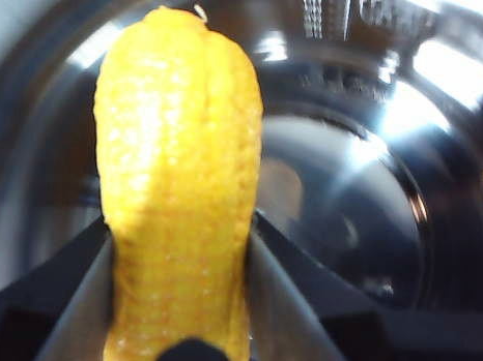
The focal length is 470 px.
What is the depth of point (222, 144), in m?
0.105
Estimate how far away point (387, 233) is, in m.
0.237
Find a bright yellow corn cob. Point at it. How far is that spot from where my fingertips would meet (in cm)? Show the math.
Where the fingertips would meet: pixel (186, 220), depth ≈ 13.4 cm
Bright yellow corn cob: pixel (179, 100), depth ≈ 10.2 cm
Ahead = object depth − fingertip depth = 10.2 − 13.4 = -3.2 cm
Right of the fingertips ≈ -0.1 cm
Down from the fingertips ≈ -3.2 cm
Total distance = √(ahead² + right² + down²) = √((-3.2)² + (-0.1)² + (-3.2)²) = 4.5 cm
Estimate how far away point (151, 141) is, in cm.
10.2
